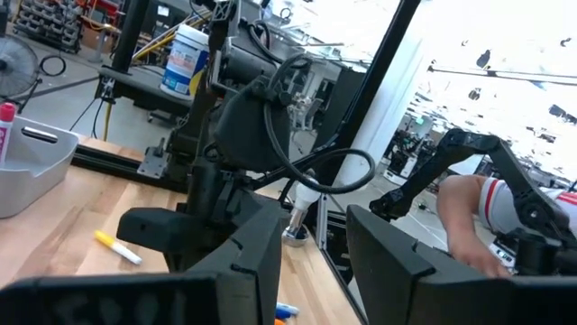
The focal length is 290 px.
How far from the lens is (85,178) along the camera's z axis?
0.578m

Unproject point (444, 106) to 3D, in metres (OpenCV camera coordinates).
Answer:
(2.491, -0.942, 4.701)

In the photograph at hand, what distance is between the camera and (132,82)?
902mm

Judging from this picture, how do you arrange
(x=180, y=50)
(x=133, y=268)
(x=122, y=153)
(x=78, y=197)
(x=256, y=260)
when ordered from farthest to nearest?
(x=180, y=50) → (x=122, y=153) → (x=78, y=197) → (x=133, y=268) → (x=256, y=260)

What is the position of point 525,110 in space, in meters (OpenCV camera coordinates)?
(3.363, -0.784, 4.149)

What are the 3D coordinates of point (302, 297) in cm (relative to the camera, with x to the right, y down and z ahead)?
(2.0, 23.4, 51.6)

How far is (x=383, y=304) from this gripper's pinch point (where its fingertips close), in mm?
41

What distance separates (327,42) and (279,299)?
499.8 centimetres

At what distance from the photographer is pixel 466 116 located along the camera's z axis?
459.2 centimetres

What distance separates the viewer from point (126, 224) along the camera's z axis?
23.2cm

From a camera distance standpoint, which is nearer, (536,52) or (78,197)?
(78,197)

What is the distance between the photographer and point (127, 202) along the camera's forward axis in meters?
0.565

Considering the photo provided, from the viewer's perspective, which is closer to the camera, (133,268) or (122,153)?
(133,268)

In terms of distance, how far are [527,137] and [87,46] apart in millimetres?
6945

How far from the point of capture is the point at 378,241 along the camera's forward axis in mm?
77

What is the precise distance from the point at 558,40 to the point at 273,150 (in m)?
5.067

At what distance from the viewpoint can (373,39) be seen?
4.738 m

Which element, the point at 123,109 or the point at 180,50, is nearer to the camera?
the point at 180,50

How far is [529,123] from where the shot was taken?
4.146 metres

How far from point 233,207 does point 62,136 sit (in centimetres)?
47.5

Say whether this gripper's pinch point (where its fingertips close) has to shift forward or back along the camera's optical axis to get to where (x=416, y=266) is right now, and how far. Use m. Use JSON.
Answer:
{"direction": "back", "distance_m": 0.047}

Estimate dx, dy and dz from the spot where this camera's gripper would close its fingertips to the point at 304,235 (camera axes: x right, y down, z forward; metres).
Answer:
(0.022, 0.149, 0.593)

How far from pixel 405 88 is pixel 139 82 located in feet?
12.440

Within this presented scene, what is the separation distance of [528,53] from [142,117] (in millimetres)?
5166

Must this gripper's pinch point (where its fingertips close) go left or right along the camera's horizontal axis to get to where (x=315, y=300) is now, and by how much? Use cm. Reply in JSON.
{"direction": "right", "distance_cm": 3.5}

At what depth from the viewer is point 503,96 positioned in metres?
4.257

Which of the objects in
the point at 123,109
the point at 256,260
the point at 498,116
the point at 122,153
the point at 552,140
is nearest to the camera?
the point at 256,260
